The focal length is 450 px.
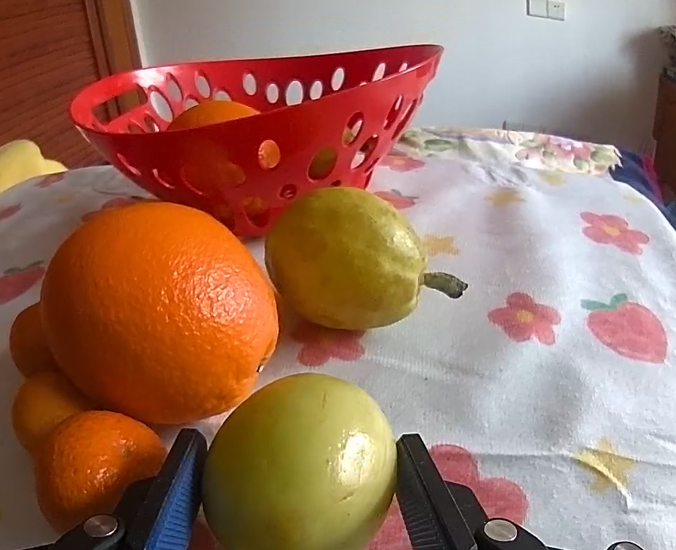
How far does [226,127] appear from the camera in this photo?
18.6 centimetres

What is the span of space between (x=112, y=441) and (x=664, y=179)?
7.214 feet

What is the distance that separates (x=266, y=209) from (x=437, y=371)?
0.128m

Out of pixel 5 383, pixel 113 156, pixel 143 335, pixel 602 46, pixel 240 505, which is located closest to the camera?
pixel 240 505

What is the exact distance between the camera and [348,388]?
0.358 feet

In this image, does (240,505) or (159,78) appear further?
(159,78)

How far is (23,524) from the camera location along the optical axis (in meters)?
0.117

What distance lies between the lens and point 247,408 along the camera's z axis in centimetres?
10.4

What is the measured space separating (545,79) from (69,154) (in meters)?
1.858

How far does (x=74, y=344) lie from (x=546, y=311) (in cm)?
20.3

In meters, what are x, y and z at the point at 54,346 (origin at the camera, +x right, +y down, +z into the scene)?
(-0.097, 0.023, 0.132)

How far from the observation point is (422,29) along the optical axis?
5.736 feet

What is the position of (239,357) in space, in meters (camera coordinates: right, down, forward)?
(-0.030, 0.025, 0.135)

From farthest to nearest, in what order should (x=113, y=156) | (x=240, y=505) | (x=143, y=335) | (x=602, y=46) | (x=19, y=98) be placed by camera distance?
(x=602, y=46) → (x=19, y=98) → (x=113, y=156) → (x=143, y=335) → (x=240, y=505)

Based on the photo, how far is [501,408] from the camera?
0.524 ft

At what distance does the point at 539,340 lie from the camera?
7.43 inches

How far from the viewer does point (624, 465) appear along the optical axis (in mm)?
132

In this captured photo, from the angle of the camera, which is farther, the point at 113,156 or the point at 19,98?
the point at 19,98

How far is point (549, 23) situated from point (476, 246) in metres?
1.907

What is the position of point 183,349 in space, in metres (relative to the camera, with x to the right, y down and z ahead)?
(-0.045, 0.021, 0.126)

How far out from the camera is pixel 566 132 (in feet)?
6.052

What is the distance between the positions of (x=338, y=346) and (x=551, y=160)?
114.5 cm

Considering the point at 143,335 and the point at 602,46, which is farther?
the point at 602,46
